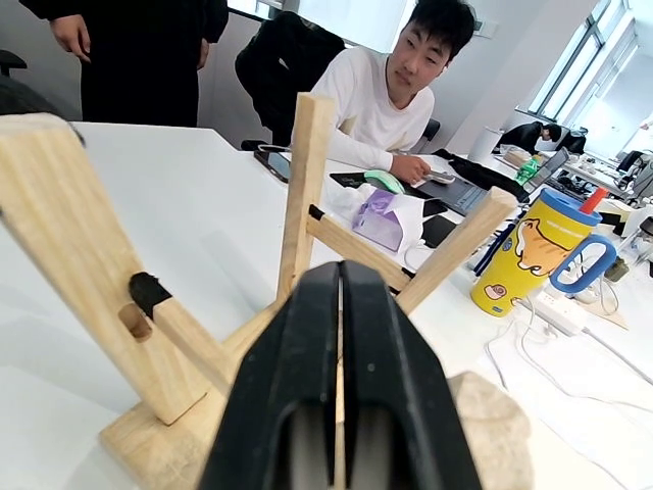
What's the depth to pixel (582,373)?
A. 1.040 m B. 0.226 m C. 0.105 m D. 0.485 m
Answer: D
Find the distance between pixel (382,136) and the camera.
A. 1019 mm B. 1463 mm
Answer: A
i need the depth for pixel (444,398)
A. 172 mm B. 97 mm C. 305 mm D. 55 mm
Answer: D
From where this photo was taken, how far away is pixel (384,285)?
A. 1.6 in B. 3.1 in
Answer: B
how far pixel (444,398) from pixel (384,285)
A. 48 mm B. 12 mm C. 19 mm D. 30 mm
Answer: D
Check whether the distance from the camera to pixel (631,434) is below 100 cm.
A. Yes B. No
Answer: A
